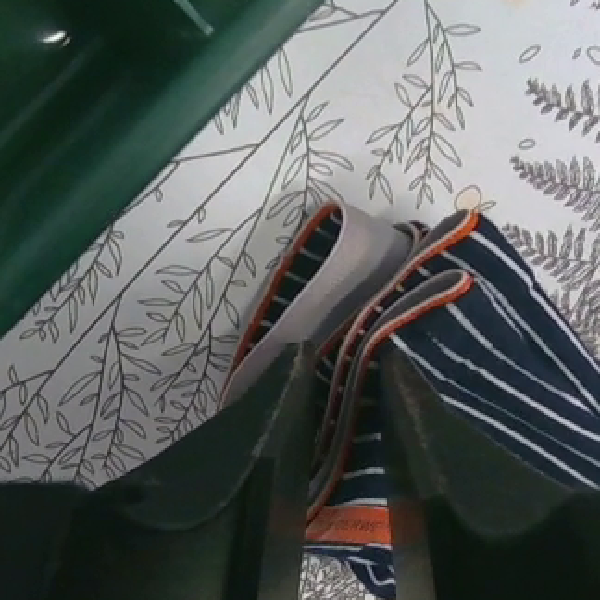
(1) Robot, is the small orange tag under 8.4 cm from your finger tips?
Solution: yes
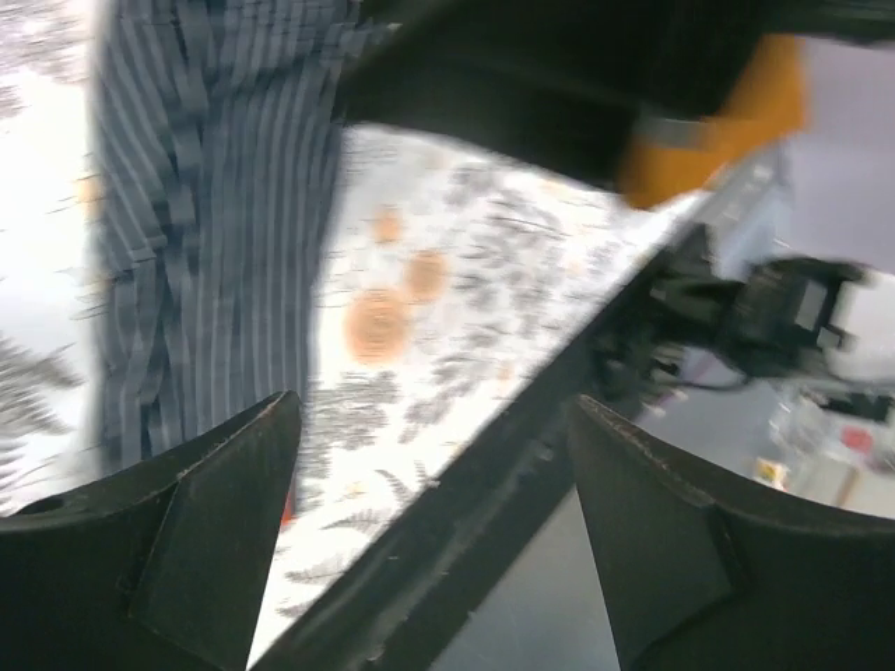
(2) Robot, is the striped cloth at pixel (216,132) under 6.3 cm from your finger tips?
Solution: no
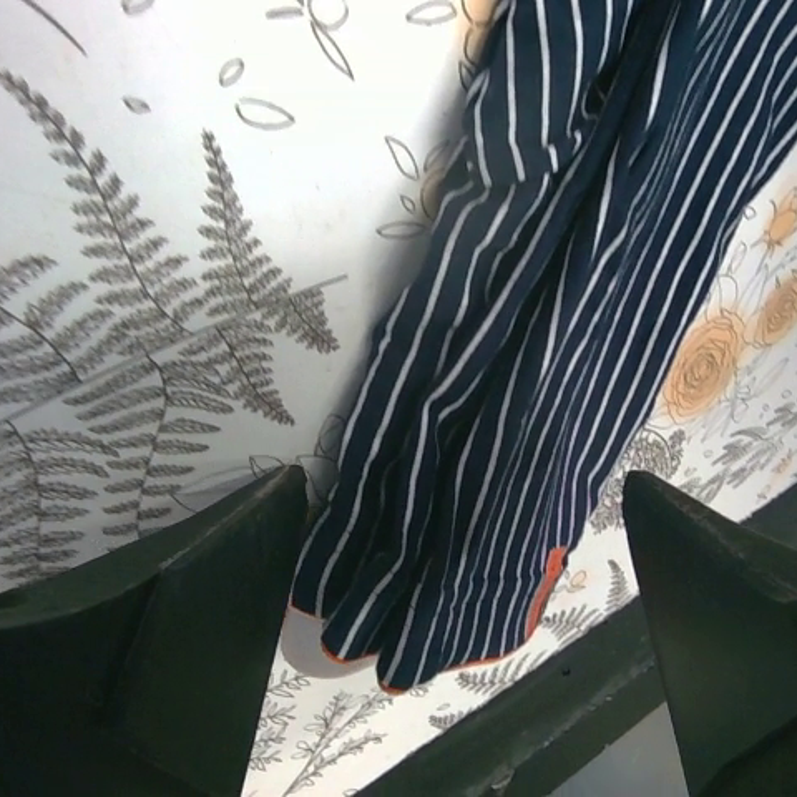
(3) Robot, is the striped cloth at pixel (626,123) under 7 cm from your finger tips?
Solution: no
